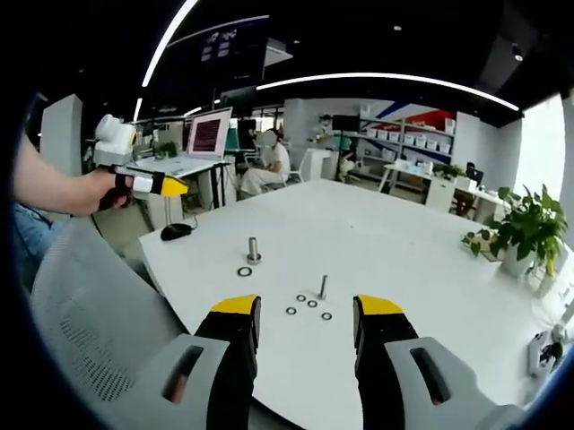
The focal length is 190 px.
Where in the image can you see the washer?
(244, 270)

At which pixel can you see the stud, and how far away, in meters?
(254, 250), 0.421 meters

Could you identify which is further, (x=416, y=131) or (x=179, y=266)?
(x=416, y=131)

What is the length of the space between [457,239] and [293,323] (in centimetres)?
74.0

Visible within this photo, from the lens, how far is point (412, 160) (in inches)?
167.97

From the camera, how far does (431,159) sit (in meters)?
3.90

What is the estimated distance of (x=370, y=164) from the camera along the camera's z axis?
507.3 centimetres

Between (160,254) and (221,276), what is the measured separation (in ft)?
0.69

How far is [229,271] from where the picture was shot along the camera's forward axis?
15.55 inches

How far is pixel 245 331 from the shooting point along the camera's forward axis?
6.8cm

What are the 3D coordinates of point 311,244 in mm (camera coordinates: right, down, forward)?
(31, 88, 534)

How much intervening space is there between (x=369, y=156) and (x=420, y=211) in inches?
182.62

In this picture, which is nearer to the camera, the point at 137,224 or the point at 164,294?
the point at 164,294

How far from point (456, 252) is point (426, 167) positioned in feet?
9.11

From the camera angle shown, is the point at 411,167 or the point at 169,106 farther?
the point at 169,106

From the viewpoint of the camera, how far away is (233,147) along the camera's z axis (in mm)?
1883

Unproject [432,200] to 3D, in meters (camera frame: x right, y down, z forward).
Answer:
(1.949, -0.190, 2.304)

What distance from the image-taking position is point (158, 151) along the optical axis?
2202mm

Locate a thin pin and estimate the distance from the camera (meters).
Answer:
(323,287), 0.333 meters

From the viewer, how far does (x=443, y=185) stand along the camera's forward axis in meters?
2.16
